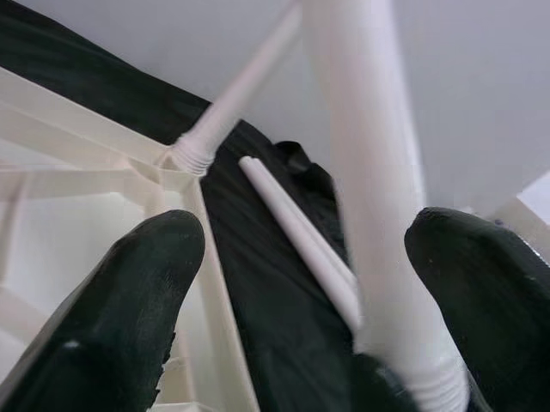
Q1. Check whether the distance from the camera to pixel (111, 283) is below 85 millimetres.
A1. Yes.

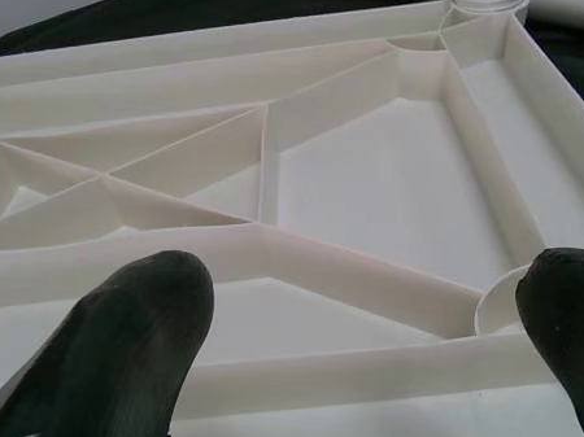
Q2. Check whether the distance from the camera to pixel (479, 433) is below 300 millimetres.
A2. Yes.

